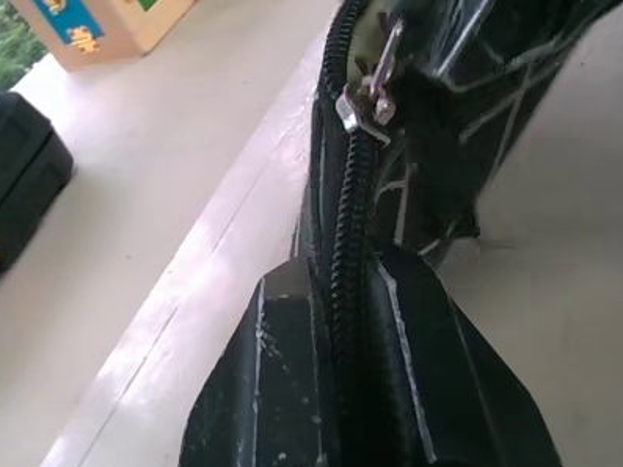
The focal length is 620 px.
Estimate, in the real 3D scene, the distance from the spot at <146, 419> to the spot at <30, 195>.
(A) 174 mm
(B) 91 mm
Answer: (A)
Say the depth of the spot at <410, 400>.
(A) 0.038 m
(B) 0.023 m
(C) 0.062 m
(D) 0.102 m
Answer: (C)
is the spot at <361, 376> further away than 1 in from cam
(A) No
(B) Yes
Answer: (B)
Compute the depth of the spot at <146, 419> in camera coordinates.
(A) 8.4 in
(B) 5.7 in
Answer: (A)
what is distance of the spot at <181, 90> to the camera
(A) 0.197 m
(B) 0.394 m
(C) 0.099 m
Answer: (B)
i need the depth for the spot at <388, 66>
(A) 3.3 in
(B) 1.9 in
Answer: (A)
